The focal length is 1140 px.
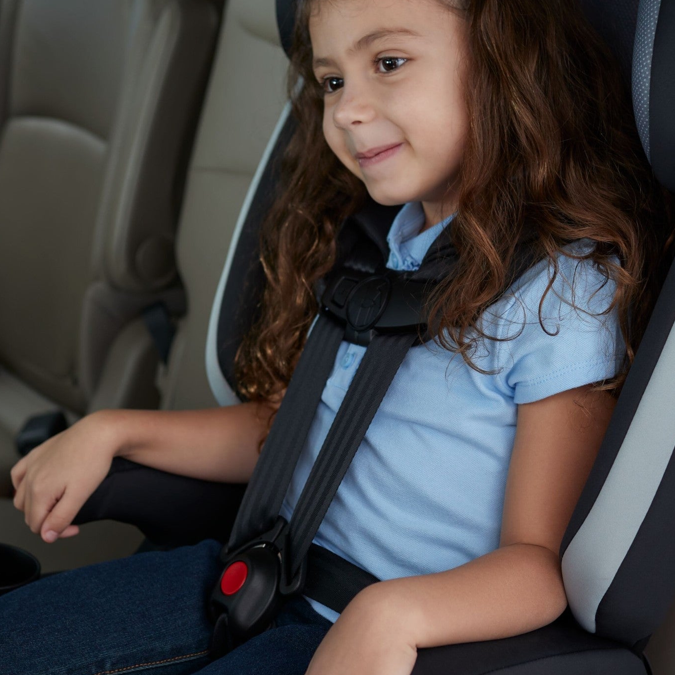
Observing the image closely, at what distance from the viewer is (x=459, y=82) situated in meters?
1.09

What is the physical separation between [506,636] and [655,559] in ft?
0.45

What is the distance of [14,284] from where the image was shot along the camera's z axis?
2.23m

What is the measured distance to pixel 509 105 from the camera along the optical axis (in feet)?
3.55

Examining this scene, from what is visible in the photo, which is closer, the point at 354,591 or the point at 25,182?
the point at 354,591

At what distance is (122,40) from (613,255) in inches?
48.9

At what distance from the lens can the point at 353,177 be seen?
1325 millimetres

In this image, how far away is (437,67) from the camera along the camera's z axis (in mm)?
1091

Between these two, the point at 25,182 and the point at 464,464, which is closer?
the point at 464,464

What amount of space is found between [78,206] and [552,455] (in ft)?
4.32

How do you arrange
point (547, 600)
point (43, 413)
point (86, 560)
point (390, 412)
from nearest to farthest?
1. point (547, 600)
2. point (390, 412)
3. point (86, 560)
4. point (43, 413)

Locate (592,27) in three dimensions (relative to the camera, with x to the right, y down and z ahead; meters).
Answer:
(0.26, -0.32, 1.16)

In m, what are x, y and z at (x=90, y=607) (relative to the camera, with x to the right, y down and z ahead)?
(-0.24, 0.26, 1.12)

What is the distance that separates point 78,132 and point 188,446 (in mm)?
1040

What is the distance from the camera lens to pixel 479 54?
1.09 m

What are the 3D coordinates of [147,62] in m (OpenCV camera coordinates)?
(-0.32, -0.46, 1.89)

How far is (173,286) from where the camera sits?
6.64ft

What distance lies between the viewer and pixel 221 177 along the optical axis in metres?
1.74

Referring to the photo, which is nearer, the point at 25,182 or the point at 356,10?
the point at 356,10

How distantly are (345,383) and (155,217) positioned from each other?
846mm

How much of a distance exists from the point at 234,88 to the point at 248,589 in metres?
0.90

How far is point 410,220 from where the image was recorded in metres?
1.27

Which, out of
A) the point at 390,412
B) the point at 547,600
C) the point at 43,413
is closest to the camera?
the point at 547,600
